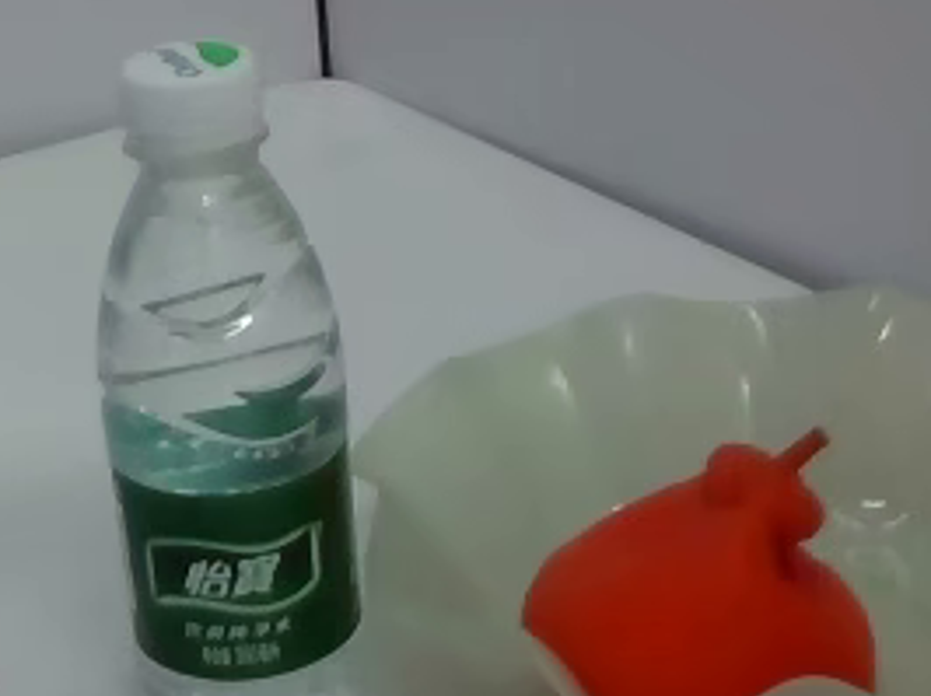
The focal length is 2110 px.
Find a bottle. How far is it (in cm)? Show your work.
Pixel: (232, 442)
Edge pixels: (101, 413), (345, 386)
Apparent size = sqrt((345 - 101)^2 + (413 - 386)^2) = 245 px
Physical size: about 5.8 cm
Depth = focal length * physical size / apparent size = 2110 * 5.8 / 245 = 50.0 cm
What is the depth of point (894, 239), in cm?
72.1
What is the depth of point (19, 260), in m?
0.85
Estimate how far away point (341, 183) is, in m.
0.89
